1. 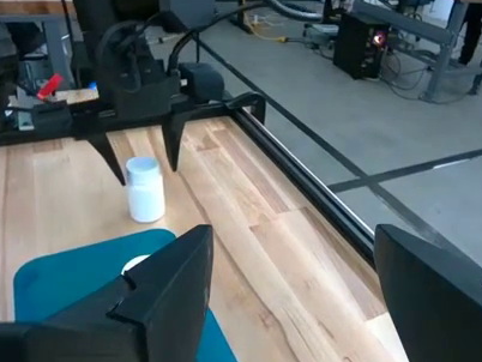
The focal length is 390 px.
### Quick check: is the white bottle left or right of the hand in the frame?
left

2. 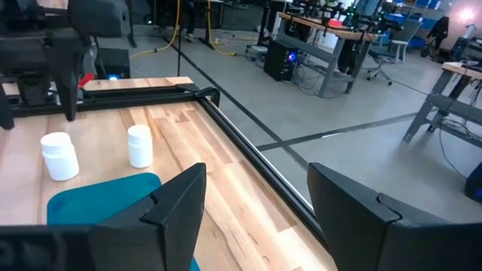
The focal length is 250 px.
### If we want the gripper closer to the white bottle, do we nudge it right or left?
left

